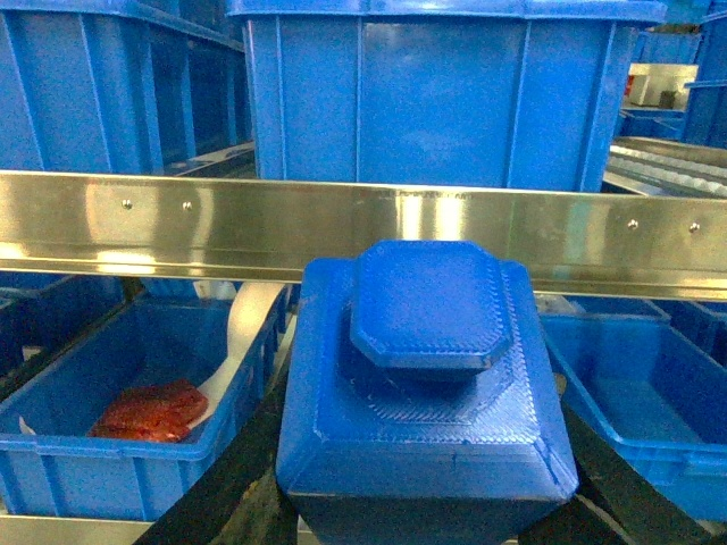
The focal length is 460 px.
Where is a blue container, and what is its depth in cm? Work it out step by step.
Location: (427, 394)
Edges: (287, 393), (556, 393)
Apparent size = 556 - 287 = 269 px
Actual size ≈ 4.0 cm
Depth = focal length * actual size / apparent size = 460 * 4.0 / 269 = 6.8 cm
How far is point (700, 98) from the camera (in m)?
1.160
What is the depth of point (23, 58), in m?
0.384
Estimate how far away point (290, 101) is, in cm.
38.8
